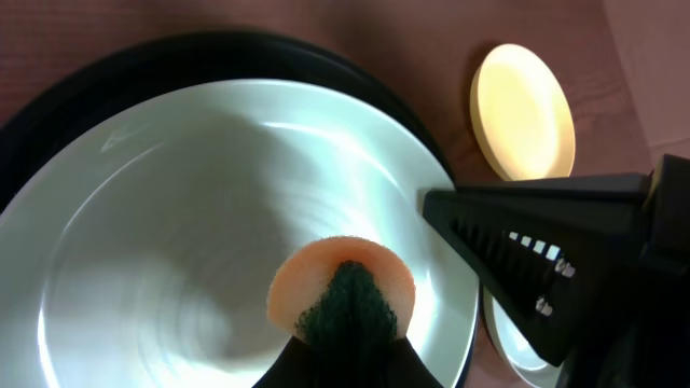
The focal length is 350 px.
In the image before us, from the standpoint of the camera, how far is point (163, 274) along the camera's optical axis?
13.1 cm

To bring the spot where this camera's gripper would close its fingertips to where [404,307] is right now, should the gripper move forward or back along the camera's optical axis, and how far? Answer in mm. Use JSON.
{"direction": "back", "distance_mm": 19}

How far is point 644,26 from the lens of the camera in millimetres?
597

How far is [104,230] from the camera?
0.118 meters

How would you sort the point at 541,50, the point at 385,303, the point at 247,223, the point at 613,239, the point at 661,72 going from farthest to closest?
the point at 661,72 > the point at 541,50 > the point at 247,223 > the point at 613,239 > the point at 385,303

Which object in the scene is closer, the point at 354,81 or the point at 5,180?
the point at 5,180

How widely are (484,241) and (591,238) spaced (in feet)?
0.140

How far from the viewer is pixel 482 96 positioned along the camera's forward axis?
39.1cm

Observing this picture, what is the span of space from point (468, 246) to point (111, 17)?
0.265m

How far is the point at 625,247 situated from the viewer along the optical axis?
0.094 meters

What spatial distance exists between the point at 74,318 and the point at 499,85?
0.446 metres

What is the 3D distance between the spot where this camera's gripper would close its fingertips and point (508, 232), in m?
0.070

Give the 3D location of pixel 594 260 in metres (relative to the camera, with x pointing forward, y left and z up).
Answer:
(0.100, -0.071, -0.019)

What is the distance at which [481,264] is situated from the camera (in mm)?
140

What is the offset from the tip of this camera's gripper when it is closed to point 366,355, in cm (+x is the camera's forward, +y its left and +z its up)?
(-2.7, -0.4, 0.2)

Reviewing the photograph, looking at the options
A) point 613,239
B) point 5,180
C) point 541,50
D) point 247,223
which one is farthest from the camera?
point 541,50

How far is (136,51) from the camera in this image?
21.8 centimetres

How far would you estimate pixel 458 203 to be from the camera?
5.49 inches

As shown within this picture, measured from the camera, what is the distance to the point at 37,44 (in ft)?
0.686

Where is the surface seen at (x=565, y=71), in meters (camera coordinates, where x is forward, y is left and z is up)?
(0.528, -0.331, 0.188)

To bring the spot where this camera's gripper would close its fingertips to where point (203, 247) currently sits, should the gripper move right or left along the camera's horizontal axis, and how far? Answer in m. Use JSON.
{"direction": "left", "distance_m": 0.056}

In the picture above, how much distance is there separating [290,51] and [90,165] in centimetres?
19.7

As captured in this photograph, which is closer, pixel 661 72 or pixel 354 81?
pixel 354 81

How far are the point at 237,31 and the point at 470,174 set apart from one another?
0.268 metres

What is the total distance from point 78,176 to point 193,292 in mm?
58

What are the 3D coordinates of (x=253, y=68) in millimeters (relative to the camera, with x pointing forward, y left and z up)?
(267, 72, 97)
